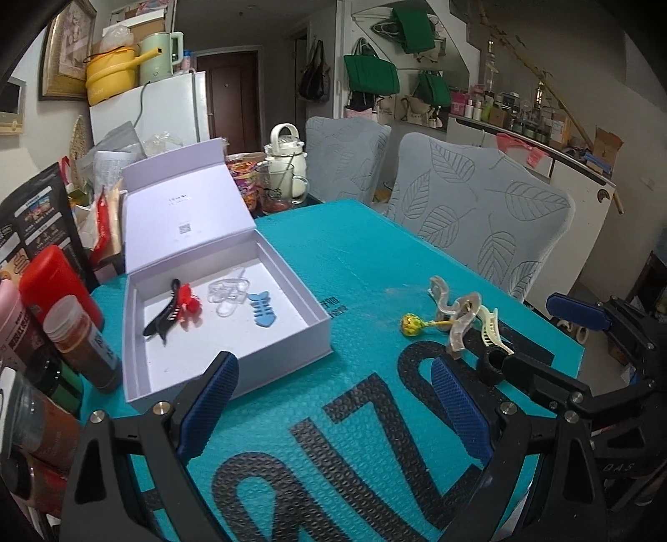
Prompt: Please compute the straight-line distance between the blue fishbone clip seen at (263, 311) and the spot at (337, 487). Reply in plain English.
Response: About 22.2 cm apart.

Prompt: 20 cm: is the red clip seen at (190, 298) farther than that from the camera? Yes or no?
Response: yes

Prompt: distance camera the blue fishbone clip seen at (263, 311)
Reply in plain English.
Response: The depth is 31.4 cm.

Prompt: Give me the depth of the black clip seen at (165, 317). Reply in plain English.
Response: 28.2 cm from the camera.

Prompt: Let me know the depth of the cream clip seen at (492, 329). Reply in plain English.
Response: I'd estimate 28.1 cm.

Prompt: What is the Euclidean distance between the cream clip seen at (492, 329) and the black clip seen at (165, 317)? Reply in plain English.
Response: They're about 42.7 cm apart.

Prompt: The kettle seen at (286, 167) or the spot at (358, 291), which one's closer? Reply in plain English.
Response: The spot at (358, 291).

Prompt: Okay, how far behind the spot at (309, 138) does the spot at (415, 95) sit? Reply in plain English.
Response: That's about 91.3 cm.

